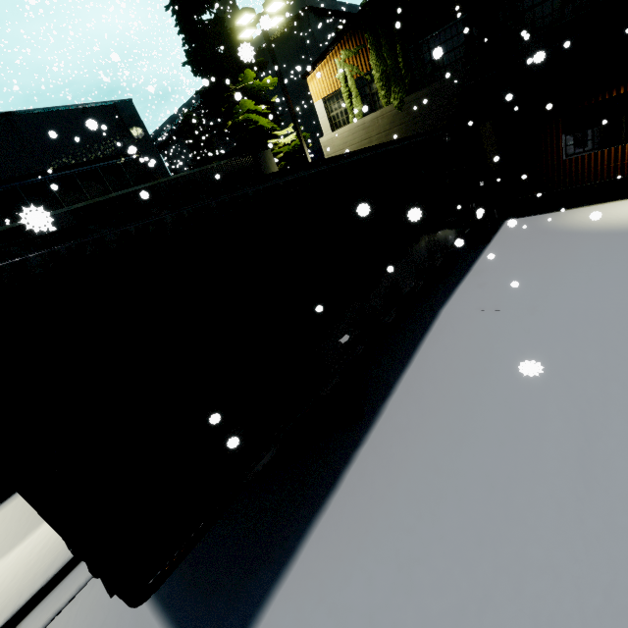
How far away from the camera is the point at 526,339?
5.62m

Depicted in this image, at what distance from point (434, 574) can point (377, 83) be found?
51.5 feet

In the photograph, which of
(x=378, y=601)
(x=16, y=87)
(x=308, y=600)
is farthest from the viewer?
(x=16, y=87)

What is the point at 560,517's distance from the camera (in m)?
3.24

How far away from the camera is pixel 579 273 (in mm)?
7059

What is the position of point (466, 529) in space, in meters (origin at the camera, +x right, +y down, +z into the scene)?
(1.67, 2.36, 3.44)

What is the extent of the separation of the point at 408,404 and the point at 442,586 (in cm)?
249

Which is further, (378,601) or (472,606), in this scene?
(378,601)

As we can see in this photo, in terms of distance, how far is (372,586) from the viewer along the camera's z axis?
10.8 ft

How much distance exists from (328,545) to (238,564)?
120 cm

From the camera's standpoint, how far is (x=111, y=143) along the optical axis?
16.0 m

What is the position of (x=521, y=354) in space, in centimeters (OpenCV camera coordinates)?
(353, 69, 534)

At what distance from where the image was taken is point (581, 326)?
214 inches

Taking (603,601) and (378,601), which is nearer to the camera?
(603,601)

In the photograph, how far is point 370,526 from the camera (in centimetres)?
381

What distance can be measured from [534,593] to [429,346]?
405 cm

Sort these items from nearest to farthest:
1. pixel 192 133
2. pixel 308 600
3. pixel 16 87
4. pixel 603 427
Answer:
pixel 308 600 → pixel 603 427 → pixel 16 87 → pixel 192 133

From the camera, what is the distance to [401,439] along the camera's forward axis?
15.5 feet

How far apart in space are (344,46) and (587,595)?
56.1 feet

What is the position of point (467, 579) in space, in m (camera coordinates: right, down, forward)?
(1.51, 2.60, 3.08)

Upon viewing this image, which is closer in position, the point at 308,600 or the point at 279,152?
the point at 308,600

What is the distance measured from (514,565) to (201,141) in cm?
4148

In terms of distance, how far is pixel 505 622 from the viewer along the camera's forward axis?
2.73 meters
